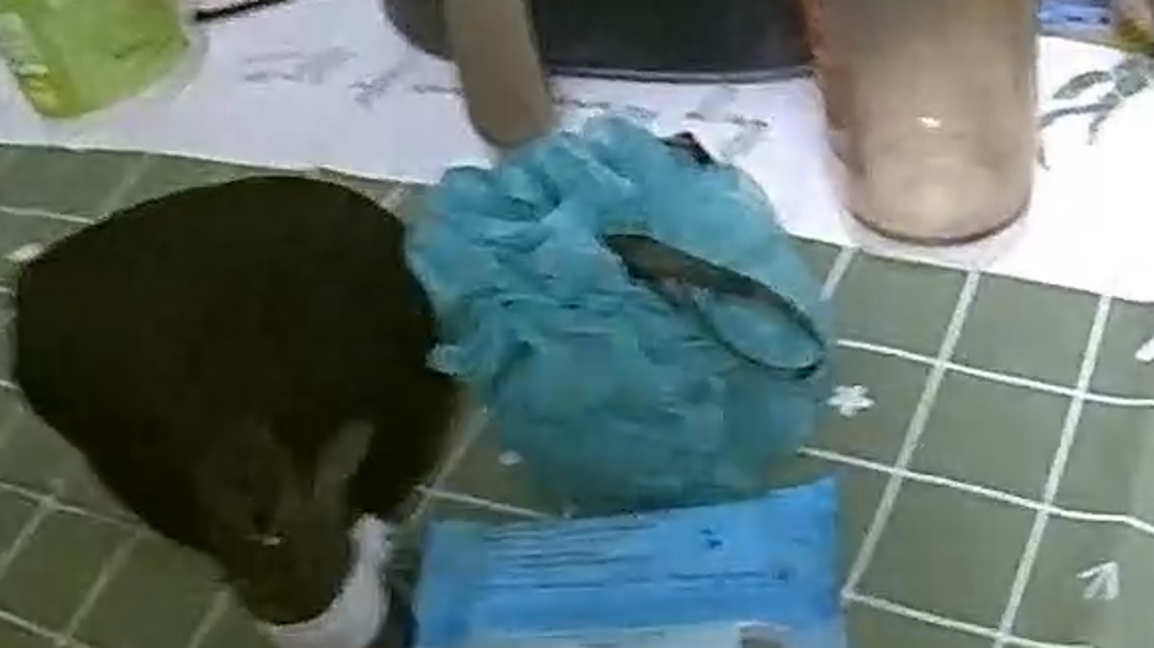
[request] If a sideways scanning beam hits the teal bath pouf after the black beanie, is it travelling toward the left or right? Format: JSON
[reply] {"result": "right"}
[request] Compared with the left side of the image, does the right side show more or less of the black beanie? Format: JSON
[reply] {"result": "less"}
